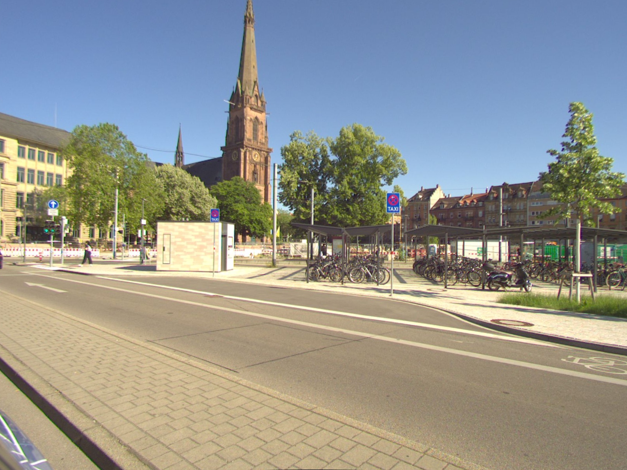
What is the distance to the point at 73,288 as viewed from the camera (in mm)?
14190

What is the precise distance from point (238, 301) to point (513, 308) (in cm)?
758

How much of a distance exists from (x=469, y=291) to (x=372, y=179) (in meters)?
44.9

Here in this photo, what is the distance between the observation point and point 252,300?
37.2 feet

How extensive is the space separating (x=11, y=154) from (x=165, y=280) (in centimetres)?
6876

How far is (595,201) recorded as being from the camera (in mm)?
10369

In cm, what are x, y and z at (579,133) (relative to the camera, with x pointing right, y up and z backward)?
(781, 290, -1141)

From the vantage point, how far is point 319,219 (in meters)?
59.0

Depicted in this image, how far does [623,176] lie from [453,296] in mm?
5851

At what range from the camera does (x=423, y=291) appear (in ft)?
48.3

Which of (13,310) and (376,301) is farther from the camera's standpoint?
(376,301)

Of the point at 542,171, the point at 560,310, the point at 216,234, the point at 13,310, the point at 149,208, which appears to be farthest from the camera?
the point at 149,208

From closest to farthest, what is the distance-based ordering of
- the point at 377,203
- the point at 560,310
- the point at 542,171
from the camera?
the point at 560,310, the point at 542,171, the point at 377,203

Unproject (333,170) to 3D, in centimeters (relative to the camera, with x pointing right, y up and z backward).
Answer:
(307, 951, -5897)

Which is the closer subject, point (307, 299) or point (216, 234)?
point (307, 299)

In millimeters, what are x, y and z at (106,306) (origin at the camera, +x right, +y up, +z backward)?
(-5009, -1689, -9486)

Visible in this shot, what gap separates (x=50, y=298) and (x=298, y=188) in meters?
55.0

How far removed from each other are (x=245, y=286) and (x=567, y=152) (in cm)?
1145

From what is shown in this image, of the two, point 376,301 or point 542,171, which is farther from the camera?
point 542,171

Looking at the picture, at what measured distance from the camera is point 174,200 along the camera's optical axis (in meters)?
69.7

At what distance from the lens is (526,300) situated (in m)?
11.5

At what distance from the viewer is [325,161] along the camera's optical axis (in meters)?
66.1

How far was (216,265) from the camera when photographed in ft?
72.3
